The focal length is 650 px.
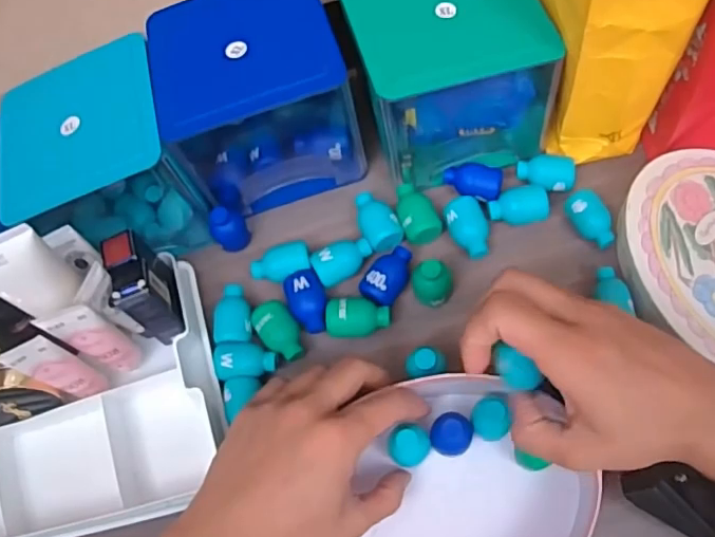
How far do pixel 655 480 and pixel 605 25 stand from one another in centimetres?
25.1

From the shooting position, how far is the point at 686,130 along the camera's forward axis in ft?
1.39

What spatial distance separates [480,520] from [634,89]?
11.39 inches

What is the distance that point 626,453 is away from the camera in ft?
0.94

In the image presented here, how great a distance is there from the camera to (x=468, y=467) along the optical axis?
1.278ft

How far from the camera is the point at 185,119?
38.7cm

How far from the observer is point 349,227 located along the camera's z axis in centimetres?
46.0

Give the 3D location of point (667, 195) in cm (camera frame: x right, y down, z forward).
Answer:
(21.5, -5.3, 41.5)

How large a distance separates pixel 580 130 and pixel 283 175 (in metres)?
0.22

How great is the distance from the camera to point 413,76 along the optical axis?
37.8cm

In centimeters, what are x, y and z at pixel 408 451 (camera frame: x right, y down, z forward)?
(3.1, 11.1, 38.3)

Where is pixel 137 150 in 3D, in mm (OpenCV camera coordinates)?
(-134, -73, 380)

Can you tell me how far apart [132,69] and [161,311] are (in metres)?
0.17

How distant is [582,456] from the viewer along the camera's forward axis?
0.30 metres

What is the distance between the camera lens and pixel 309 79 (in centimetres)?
38.2

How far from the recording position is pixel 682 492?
0.31 meters

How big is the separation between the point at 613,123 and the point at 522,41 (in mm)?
94
